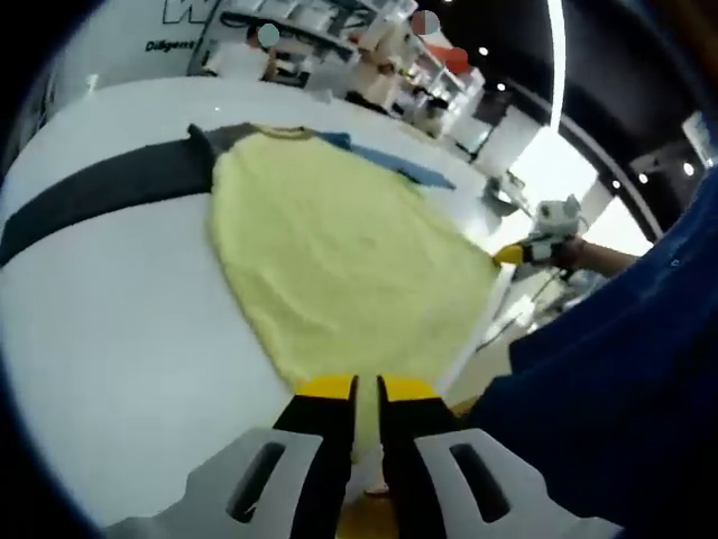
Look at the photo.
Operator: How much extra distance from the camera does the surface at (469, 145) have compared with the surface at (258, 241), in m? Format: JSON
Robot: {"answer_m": 3.899}
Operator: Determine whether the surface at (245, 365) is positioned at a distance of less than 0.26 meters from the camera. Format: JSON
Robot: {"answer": true}
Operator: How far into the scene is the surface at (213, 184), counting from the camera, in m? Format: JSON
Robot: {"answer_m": 0.192}
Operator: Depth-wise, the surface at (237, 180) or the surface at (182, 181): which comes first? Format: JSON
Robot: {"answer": "surface at (182, 181)"}
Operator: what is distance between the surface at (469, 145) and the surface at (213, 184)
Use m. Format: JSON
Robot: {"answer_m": 5.137}
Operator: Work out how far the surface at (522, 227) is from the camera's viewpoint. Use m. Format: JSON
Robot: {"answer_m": 0.934}
